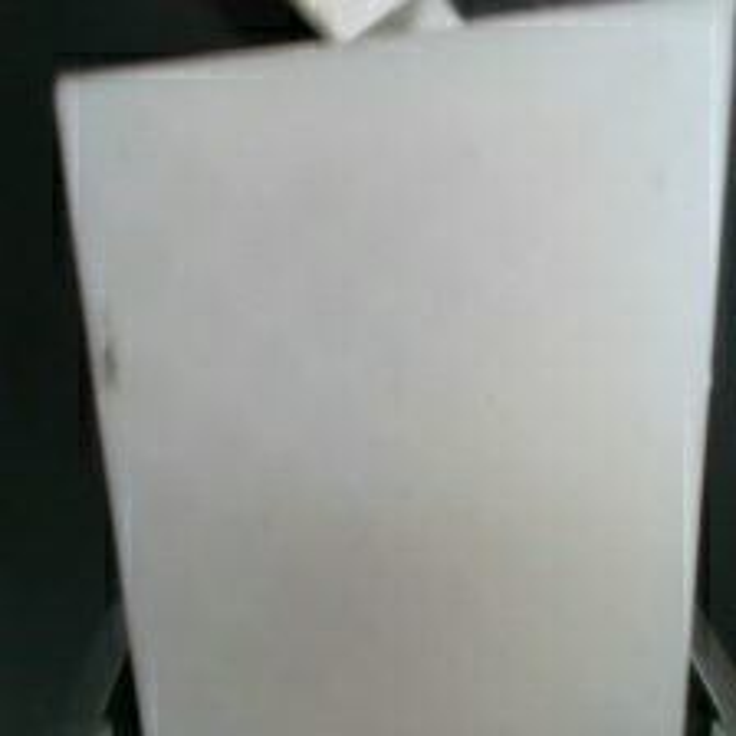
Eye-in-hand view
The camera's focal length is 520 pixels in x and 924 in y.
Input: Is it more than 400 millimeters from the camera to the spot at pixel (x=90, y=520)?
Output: No
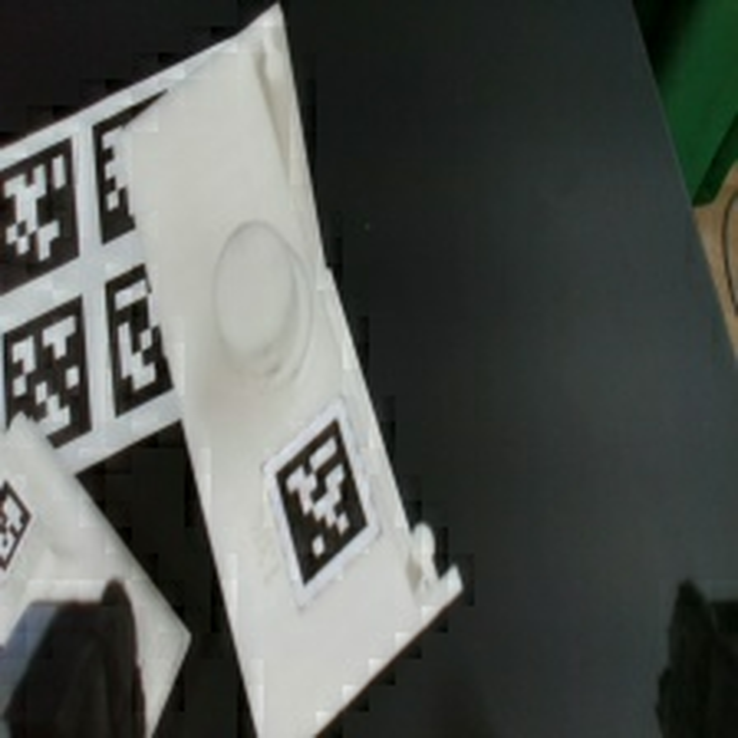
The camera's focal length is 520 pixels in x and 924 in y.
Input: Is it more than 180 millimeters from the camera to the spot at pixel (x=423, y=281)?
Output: Yes
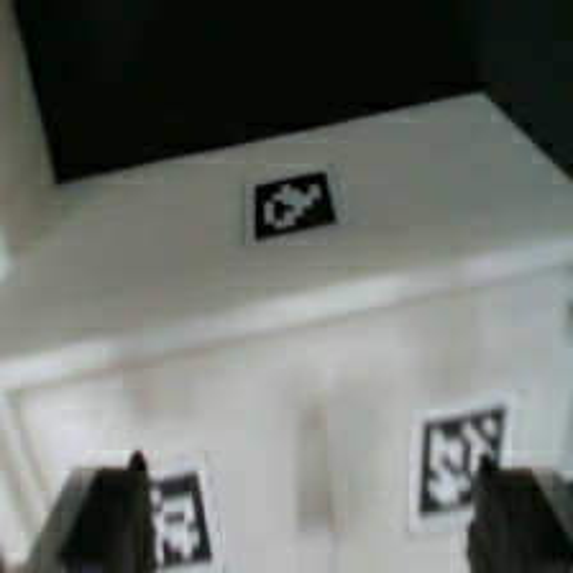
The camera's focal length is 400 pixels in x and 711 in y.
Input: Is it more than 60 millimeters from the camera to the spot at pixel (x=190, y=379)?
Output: Yes
